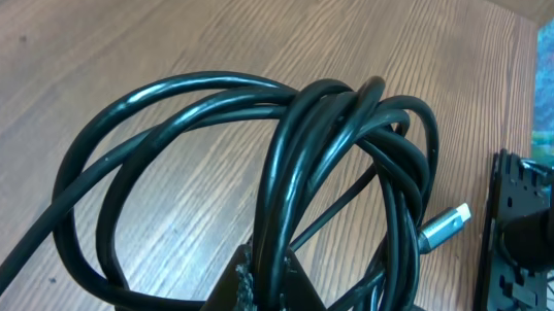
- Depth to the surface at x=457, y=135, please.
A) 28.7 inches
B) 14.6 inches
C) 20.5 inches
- C)
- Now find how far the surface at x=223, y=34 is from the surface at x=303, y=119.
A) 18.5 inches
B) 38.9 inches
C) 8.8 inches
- A)
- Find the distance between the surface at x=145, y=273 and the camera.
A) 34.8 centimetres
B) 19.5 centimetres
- A)
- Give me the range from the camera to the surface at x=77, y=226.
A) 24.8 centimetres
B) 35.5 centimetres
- B)
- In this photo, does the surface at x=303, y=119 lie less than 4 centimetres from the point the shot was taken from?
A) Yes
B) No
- B)
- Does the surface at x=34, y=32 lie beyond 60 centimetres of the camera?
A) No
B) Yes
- A)
